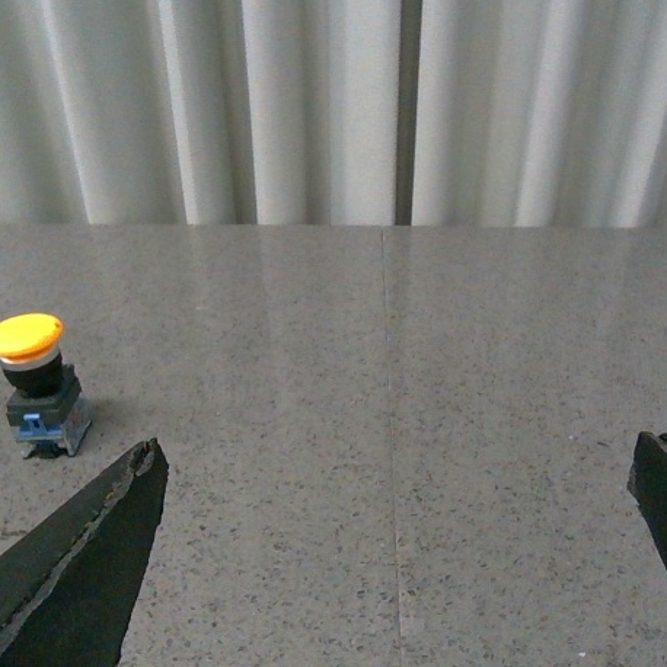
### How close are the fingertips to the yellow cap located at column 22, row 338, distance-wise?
256 mm

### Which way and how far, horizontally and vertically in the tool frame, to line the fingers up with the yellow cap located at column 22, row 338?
168 mm to the left, then 84 mm down

